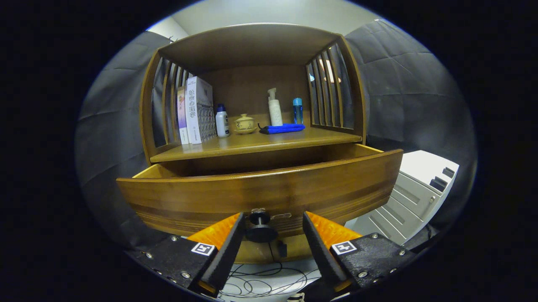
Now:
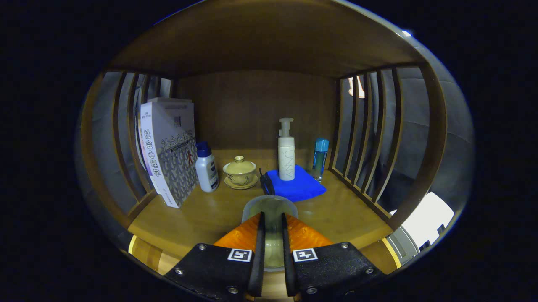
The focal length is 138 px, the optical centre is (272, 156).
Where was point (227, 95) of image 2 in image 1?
[233, 82]
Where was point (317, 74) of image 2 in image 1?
[290, 64]
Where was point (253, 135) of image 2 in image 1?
[252, 105]
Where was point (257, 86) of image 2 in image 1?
[252, 75]
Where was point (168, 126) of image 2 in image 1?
[202, 92]
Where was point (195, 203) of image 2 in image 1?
[213, 140]
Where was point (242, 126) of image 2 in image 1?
[244, 100]
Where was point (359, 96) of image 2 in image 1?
[316, 72]
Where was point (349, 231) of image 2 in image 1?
[322, 136]
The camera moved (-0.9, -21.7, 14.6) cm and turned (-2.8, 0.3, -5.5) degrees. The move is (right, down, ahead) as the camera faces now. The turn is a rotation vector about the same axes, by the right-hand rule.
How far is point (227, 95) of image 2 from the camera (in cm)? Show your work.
In image 1: (233, 82)
Lens distortion: too large to triangulate
Depth: about 33.9 cm
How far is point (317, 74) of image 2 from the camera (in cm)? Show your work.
In image 1: (290, 64)
Lens distortion: too large to triangulate
Depth: about 33.0 cm
